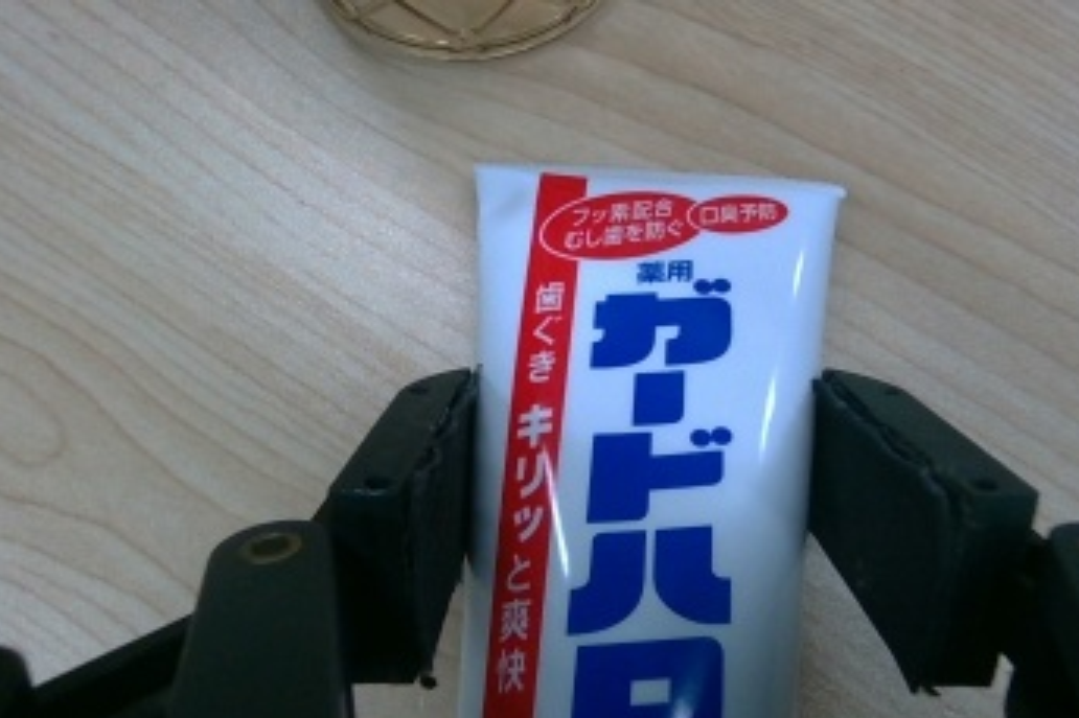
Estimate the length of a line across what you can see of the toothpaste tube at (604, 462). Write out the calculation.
Real size: about 4.0 cm
Opposite edges: (477, 458), (806, 469)
Size in pixels = sqrt((806 - 477)^2 + (469 - 458)^2) = 329 px
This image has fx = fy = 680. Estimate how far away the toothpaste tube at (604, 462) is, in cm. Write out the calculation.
Depth = focal length * real size / size in pixels = 680 * 4.0 / 329 = 8.3 cm
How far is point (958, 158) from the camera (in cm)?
12.4
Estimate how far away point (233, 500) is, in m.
0.112
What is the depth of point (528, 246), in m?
0.102
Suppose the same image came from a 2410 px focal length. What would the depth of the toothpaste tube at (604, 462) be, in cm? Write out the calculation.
Depth = focal length * real size / size in pixels = 2410 * 4.0 / 329 = 29.3 cm
